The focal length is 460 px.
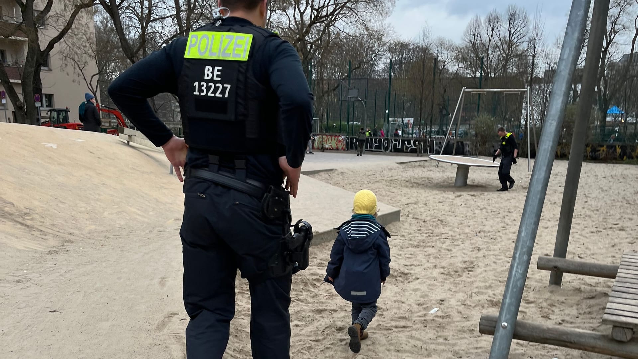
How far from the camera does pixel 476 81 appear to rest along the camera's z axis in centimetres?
2886

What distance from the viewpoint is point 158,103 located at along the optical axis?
5103 cm

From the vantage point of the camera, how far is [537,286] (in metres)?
4.38

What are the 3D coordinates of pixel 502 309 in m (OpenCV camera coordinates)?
(0.81, 0.58, 2.02)

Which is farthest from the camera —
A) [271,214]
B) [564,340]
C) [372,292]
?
[372,292]

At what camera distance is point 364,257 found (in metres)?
3.13

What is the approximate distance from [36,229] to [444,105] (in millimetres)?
23942

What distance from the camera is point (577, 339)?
242 centimetres

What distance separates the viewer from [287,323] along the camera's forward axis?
6.22ft

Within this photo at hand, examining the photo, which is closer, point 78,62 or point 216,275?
point 216,275

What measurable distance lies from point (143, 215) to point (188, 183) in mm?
4784

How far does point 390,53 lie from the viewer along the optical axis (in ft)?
119

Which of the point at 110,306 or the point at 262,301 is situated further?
the point at 110,306

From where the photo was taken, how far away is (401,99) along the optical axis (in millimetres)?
26750

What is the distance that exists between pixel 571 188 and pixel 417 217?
4.10m

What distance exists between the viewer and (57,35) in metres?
19.9

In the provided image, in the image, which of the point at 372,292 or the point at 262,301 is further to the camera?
the point at 372,292

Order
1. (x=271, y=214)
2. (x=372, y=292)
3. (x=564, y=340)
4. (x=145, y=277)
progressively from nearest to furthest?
(x=271, y=214) < (x=564, y=340) < (x=372, y=292) < (x=145, y=277)

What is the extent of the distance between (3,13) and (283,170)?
3904 cm

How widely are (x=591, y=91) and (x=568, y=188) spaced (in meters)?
0.81

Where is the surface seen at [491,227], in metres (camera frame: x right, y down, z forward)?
(2.66, 0.74, 7.01)

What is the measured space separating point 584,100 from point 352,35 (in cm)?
2679

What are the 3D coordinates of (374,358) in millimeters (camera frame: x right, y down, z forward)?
(371, 1188, 3016)
